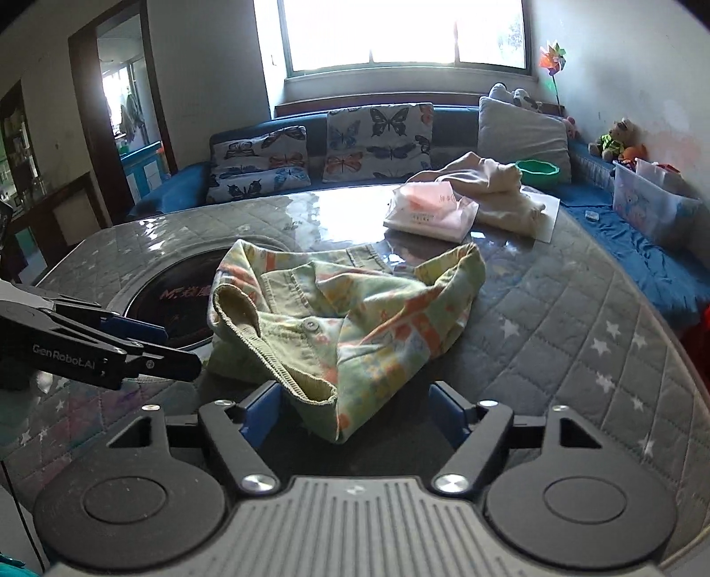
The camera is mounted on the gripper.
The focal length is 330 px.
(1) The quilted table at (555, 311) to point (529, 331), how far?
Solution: 52 mm
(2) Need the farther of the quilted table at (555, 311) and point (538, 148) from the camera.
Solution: point (538, 148)
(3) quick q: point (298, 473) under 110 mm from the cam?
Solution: no
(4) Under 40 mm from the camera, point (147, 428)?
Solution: no
